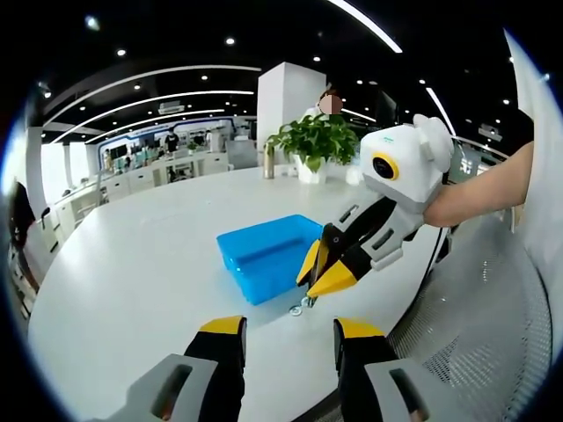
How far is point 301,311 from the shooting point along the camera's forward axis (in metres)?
0.224

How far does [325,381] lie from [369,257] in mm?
134

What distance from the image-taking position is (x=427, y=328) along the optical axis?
0.178 meters

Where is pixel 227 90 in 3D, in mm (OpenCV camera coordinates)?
(-1599, -3361, 3384)

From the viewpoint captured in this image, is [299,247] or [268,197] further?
[268,197]

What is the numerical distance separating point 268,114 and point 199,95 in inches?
100.77

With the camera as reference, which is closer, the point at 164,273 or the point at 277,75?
the point at 164,273

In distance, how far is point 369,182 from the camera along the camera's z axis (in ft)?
0.573

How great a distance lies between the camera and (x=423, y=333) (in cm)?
17.2

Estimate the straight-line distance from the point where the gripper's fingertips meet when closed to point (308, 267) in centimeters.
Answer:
7.1

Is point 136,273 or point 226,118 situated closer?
point 136,273

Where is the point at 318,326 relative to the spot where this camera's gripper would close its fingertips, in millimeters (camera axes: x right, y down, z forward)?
(28, 61, 87)

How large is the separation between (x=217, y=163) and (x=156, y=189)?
5.891 ft

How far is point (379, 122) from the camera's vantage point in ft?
4.733

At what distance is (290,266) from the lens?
234 mm

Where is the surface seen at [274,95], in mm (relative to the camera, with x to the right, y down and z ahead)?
(-325, -2276, 2553)

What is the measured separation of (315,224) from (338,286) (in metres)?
0.179

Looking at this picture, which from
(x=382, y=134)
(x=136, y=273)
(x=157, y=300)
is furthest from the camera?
(x=136, y=273)

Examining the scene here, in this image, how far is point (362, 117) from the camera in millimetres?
4131

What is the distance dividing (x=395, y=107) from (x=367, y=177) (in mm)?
2120

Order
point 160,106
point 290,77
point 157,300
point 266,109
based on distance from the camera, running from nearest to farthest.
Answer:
point 157,300
point 290,77
point 266,109
point 160,106

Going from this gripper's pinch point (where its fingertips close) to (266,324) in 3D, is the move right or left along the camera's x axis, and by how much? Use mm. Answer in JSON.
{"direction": "left", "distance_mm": 35}

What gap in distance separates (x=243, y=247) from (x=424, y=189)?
27.7cm

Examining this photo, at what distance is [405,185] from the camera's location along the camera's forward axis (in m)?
0.131

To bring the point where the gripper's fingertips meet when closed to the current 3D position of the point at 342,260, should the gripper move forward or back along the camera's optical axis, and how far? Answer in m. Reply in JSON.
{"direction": "forward", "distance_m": 0.048}

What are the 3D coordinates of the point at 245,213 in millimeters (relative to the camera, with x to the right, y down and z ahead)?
(-131, -44, 504)

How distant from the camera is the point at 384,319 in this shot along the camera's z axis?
0.673 feet
